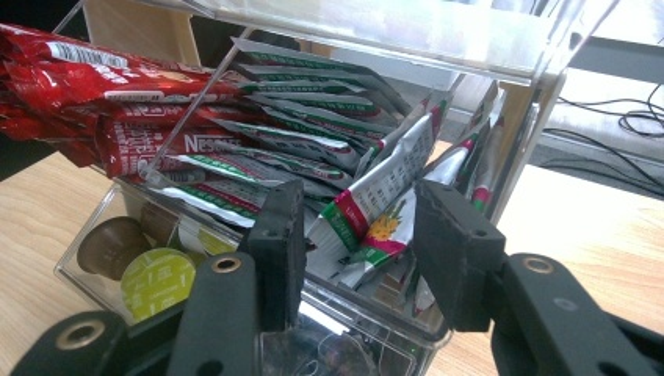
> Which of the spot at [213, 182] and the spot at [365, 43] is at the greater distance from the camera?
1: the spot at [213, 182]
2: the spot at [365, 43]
1
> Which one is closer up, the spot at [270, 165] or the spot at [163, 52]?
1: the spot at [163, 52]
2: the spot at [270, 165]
2
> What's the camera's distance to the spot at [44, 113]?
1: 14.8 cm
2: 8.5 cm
1
